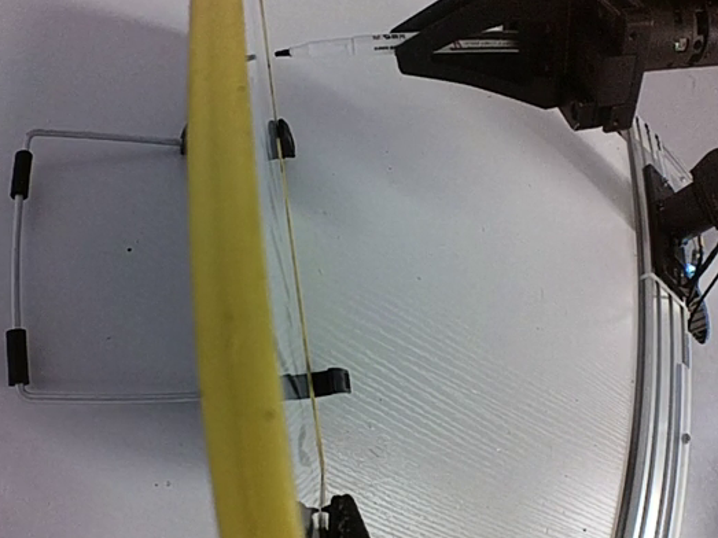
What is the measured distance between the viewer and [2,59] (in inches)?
9.17

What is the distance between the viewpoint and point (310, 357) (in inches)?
10.15

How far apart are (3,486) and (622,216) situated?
2.017 ft

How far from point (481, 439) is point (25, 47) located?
41.6cm

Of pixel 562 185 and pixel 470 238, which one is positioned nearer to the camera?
pixel 470 238

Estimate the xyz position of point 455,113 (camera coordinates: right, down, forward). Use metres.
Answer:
(0.091, -0.144, 0.413)

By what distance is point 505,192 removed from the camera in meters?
0.40

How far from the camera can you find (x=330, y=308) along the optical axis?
275mm

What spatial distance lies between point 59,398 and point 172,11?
0.30 meters

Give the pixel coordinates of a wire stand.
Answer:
(19, 283)

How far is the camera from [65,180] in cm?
22.9

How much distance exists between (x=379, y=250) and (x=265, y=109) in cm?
12.8

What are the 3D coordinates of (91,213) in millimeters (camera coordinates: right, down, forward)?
(-148, -32, 229)

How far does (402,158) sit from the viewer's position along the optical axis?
35.5 cm

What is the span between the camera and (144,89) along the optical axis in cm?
27.5

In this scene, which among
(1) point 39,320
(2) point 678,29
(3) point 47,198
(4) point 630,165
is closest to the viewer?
(2) point 678,29

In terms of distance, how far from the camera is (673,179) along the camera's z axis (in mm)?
613
